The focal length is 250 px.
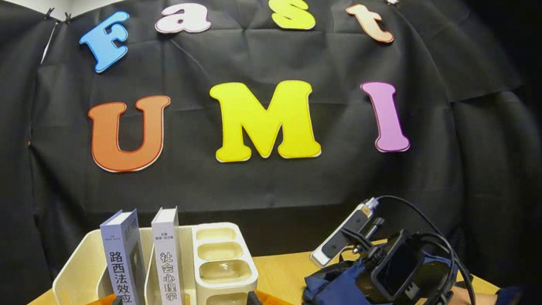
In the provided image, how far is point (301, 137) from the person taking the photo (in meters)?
0.80

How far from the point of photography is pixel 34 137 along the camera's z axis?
0.60 m

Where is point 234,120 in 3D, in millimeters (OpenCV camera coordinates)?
(-112, -120, 784)

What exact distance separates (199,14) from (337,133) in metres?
0.75

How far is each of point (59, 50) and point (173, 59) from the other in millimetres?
559

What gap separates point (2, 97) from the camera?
0.46 m

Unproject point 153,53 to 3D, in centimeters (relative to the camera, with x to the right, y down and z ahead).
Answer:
(-40.3, -45.5, 79.9)

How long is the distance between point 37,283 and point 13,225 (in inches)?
11.22

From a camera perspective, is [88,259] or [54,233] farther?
[54,233]

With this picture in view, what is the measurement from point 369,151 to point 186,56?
2.426 ft

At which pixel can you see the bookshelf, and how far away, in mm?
(224, 276), 359 mm

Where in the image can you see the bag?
[336,299]

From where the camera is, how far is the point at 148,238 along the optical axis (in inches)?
17.32

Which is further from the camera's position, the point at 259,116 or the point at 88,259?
the point at 259,116

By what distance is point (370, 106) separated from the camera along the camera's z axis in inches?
32.48

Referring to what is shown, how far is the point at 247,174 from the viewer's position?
2.501 ft

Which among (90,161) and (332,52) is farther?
(332,52)

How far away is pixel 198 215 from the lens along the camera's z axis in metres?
0.70

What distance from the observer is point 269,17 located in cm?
86.0
